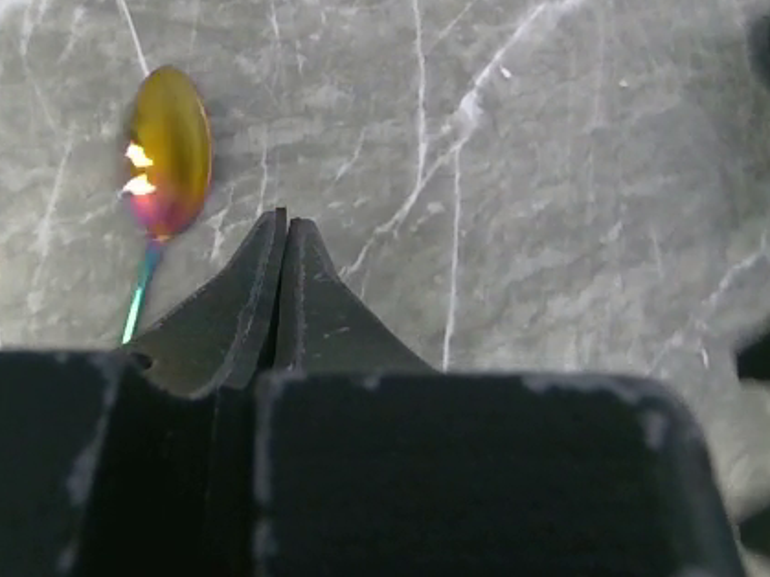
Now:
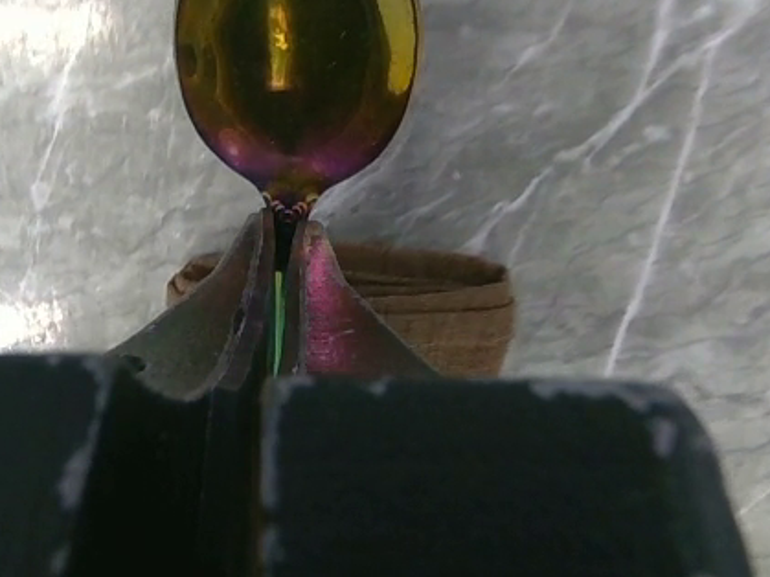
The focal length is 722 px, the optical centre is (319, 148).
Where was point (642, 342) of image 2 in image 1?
[462, 351]
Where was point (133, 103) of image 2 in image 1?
[93, 232]
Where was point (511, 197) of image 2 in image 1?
[351, 262]
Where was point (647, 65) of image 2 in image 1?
[419, 165]
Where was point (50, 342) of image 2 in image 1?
hidden
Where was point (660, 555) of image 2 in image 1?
on the gripper
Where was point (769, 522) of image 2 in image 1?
hidden
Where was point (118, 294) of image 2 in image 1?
hidden
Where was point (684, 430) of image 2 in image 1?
on the gripper
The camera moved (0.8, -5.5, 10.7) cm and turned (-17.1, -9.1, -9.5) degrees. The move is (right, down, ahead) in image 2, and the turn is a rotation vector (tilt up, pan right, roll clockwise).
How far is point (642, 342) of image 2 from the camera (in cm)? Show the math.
In image 1: (462, 351)
Lens distortion: small
Without the rotation = (462, 351) rotated by (17.1, 9.1, 9.5) degrees = (559, 165)
Shift in y = 165 - 342 = -177 px
Pixels from centre = 165 - 148 = 17 px
Depth = (focal length · move down - pixels from centre · move ahead) / shift = (722 · (-5.5) - 17 · 10.7) / (-177) = (-3971 - 181.9) / (-177) = -4152.9 / (-177) = 23.5 cm
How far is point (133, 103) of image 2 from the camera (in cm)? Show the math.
In image 1: (93, 232)
Lens distortion: small
Without the rotation = (93, 232) rotated by (17.1, 9.1, 9.5) degrees = (219, -13)
Shift in y = -13 - 103 = -116 px
Pixels from centre = -13 - 148 = -161 px
Depth = (focal length · move down - pixels from centre · move ahead) / shift = (722 · (-5.5) - (-161) · 10.7) / (-116) = (-3971 - (-1722.7)) / (-116) = -2248.3 / (-116) = 19.4 cm
